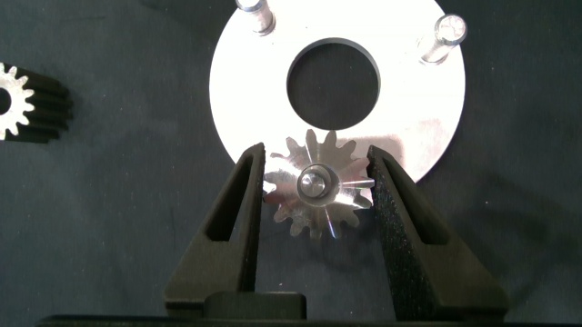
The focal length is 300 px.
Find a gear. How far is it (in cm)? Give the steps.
Location: (320, 183)
Edge pixels: (319, 143), (319, 237)
Apparent span = 237 - 143 = 94 px
Real span: about 3.6 cm
Depth = focal length * real span / apparent span = 300 * 3.6 / 94 = 11.5 cm
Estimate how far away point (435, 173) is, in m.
0.162
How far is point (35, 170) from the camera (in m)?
0.181
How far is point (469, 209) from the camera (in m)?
0.161
